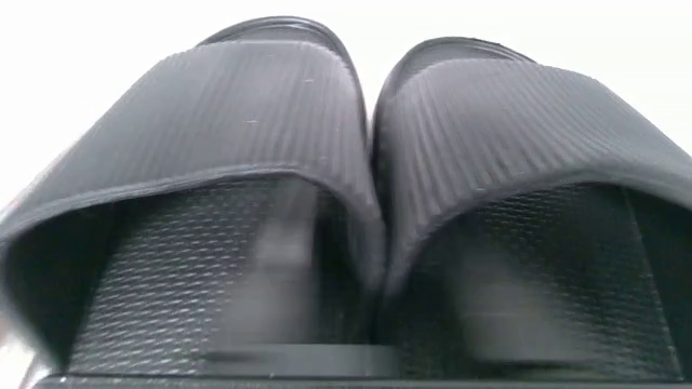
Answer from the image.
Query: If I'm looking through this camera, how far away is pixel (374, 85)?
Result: Roughly 21 centimeters.
